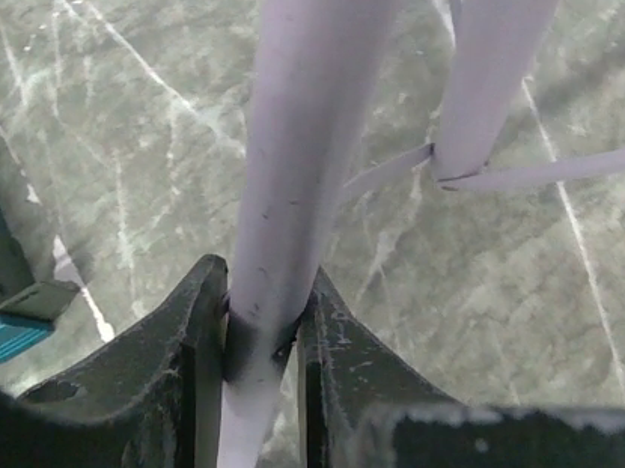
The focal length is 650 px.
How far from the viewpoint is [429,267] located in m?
0.267

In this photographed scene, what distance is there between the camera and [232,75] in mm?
295

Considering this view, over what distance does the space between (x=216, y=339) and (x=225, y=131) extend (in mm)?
200

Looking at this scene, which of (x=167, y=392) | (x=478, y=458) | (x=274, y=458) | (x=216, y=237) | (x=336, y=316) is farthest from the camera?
(x=216, y=237)

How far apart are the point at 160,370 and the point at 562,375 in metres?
0.208

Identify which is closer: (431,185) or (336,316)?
(336,316)

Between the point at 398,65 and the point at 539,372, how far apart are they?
0.462 ft

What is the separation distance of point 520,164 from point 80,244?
7.55 inches

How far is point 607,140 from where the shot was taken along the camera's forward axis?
0.271 metres

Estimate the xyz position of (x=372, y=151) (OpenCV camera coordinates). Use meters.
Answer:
(0.026, -0.036, 0.280)

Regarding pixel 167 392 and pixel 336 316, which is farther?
pixel 336 316

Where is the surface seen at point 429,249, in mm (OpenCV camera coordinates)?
(48, 6, 268)

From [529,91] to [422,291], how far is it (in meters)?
0.099

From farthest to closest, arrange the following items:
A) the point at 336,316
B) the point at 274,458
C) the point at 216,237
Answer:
the point at 216,237 → the point at 274,458 → the point at 336,316

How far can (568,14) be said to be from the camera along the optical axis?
0.935ft

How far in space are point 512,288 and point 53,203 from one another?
0.659 ft

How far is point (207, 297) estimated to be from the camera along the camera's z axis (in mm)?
115

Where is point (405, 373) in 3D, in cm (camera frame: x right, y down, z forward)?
(1.2, 1.8, 8.5)

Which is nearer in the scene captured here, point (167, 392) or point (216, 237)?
point (167, 392)

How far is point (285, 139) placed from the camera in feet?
0.229

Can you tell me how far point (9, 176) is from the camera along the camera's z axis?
29.4cm

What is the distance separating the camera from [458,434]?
0.034 meters

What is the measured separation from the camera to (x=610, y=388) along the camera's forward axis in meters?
0.251
